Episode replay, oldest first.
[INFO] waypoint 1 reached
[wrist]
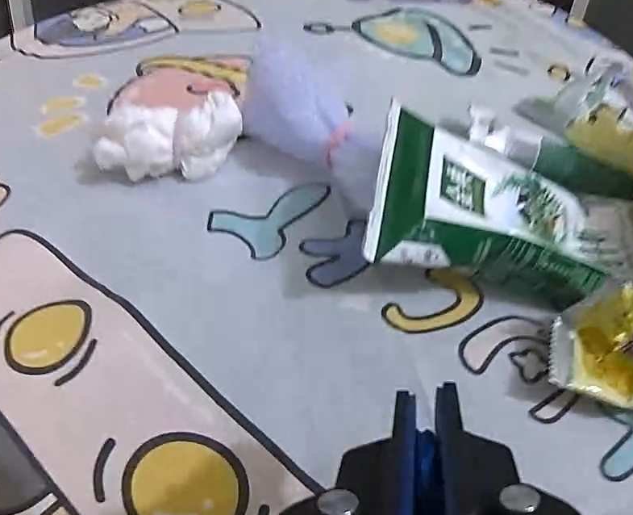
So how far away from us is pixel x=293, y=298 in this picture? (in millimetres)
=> 222 millimeters
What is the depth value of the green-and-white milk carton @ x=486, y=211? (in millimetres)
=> 213 millimeters
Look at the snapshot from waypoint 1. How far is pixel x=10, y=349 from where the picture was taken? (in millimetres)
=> 196 millimeters
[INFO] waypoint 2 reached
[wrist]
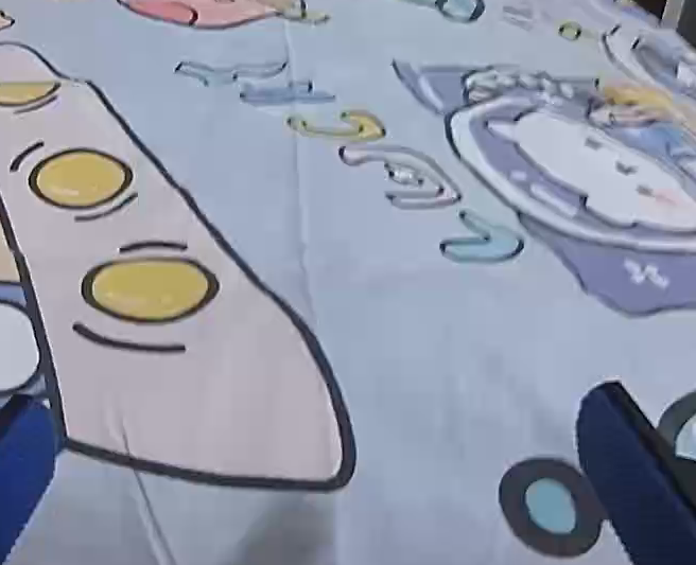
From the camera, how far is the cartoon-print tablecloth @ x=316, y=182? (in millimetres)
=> 291 millimeters
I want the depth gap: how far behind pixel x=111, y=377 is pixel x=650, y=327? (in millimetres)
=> 59 millimeters
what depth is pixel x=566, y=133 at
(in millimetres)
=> 386 millimeters
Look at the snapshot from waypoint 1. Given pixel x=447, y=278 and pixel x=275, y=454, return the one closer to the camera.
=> Pixel x=275, y=454
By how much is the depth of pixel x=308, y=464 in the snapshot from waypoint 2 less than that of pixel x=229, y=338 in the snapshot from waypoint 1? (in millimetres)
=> 30 millimeters
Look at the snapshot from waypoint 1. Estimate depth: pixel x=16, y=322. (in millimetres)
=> 206 millimeters
